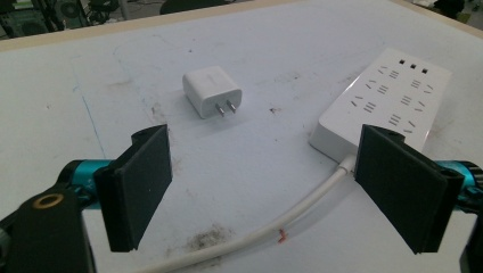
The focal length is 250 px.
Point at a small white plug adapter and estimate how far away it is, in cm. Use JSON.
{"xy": [212, 90], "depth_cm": 24.6}
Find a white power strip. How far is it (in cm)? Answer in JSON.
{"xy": [390, 99], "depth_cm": 25.9}
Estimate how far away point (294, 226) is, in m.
0.19
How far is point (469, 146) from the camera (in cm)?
26.4
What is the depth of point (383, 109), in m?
0.25
